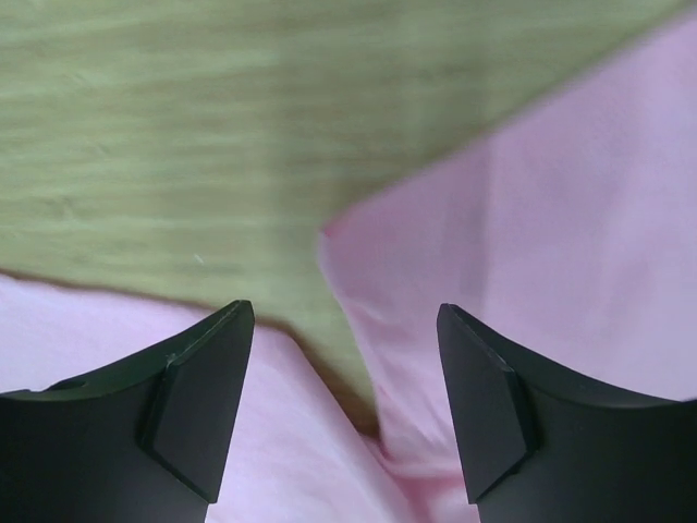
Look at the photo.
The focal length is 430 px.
Query: what is distance of pixel (626, 133) to the camera
In mm, please.
Result: about 139 millimetres
Query: What distance is there between pixel (179, 20) and pixel (112, 472) (mm)?
Result: about 164 millimetres
Query: Range to pixel (607, 293) (mm)?
Result: about 153 millimetres
Query: Quick one: pixel (505, 84) or pixel (45, 344), which is farther out from the camera?
Result: pixel (45, 344)
Query: Which is farther away in this picture, pixel (249, 59) or pixel (112, 472)?
Result: pixel (249, 59)
Query: Camera distance of pixel (179, 20) (mm)?
Result: about 165 millimetres
Query: how far is it pixel (626, 133) to pixel (45, 344)
In mm, please.
Result: about 287 millimetres
